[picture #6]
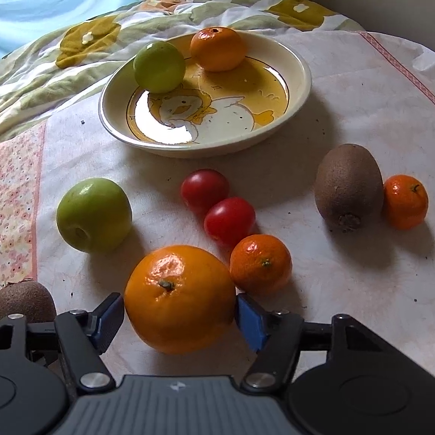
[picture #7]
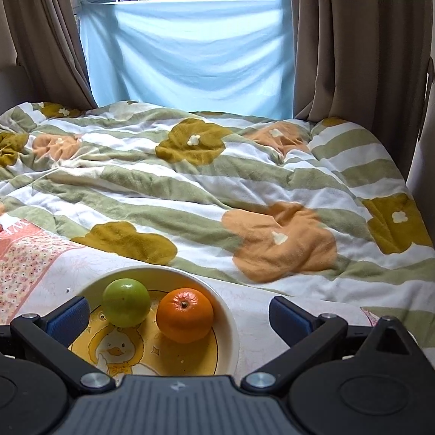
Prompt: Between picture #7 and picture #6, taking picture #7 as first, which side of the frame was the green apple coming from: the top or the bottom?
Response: the bottom

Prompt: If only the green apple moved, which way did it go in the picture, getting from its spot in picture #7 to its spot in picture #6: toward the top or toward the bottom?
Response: toward the top

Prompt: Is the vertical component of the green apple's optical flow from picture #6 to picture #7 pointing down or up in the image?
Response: down

